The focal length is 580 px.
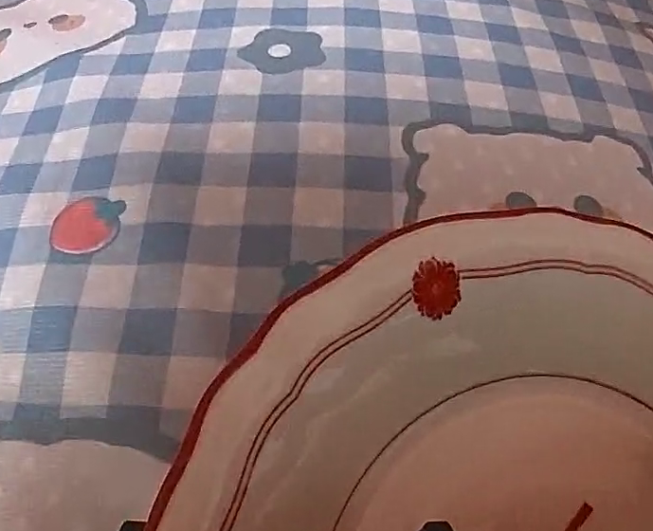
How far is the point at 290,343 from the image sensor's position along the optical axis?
0.118 m

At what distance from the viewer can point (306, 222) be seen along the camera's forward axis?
0.560ft

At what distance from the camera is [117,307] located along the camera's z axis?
6.11 inches

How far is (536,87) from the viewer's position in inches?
8.23

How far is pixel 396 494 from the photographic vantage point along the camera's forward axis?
0.123 metres

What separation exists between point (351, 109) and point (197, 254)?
0.075m

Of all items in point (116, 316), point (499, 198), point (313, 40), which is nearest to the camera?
point (116, 316)

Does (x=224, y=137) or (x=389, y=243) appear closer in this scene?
(x=389, y=243)

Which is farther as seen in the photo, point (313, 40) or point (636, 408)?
point (313, 40)

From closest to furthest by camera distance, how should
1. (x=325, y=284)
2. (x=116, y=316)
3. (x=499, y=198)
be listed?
1. (x=325, y=284)
2. (x=116, y=316)
3. (x=499, y=198)

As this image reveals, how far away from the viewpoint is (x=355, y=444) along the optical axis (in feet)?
0.401

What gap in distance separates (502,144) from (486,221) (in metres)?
0.070

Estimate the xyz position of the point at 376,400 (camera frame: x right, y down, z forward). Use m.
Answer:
(0.011, 0.029, 0.125)

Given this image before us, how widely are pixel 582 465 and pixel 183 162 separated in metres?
0.146

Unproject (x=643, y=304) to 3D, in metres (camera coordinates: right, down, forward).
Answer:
(0.080, 0.006, 0.132)

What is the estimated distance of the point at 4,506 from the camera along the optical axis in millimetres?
125

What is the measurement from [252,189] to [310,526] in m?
0.103

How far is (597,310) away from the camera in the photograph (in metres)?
0.134

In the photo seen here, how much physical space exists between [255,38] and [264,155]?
0.215ft

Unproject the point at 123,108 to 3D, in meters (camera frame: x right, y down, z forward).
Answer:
(-0.071, -0.059, 0.197)

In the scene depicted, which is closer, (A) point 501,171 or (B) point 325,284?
(B) point 325,284

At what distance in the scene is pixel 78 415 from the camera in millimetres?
138

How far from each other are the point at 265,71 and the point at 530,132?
0.096m
